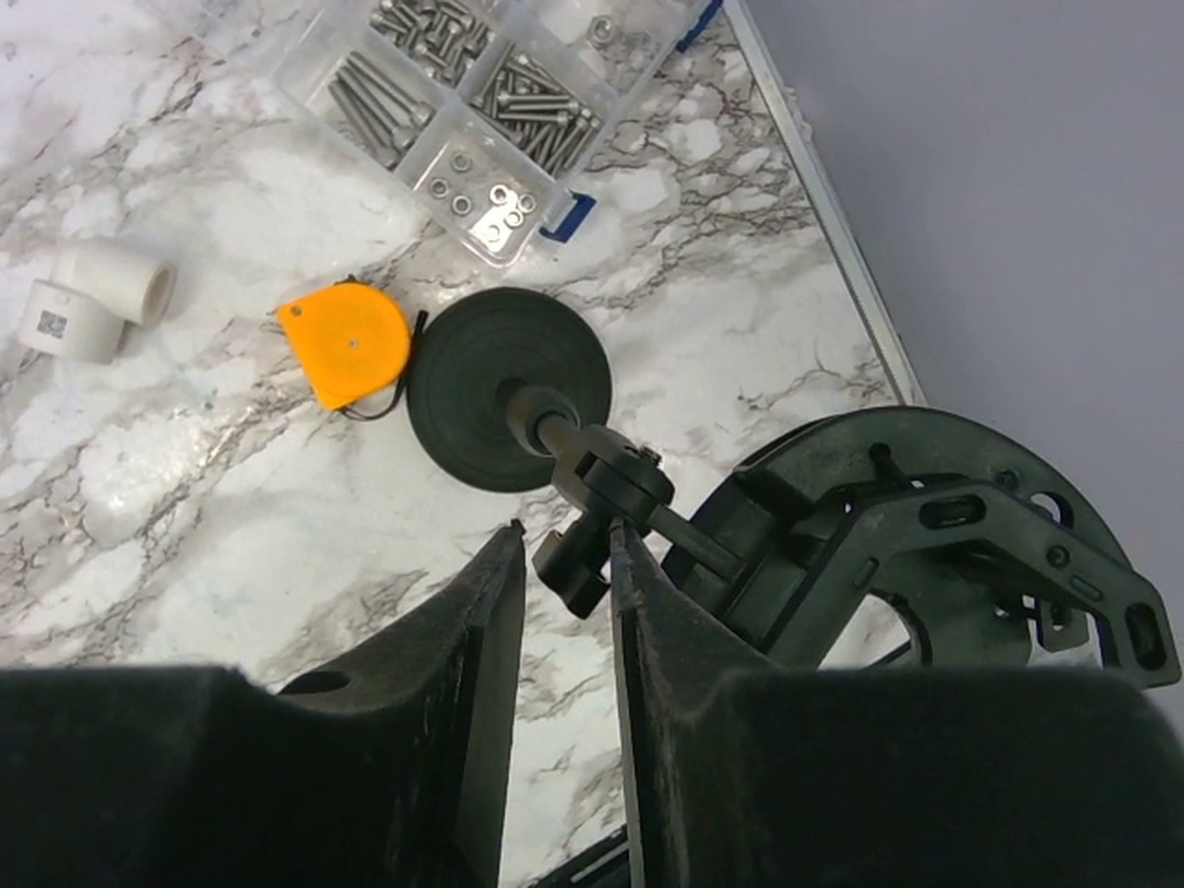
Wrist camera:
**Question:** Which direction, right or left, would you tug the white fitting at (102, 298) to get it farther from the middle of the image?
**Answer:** left

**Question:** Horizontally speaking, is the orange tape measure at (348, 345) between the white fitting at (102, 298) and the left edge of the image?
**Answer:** no

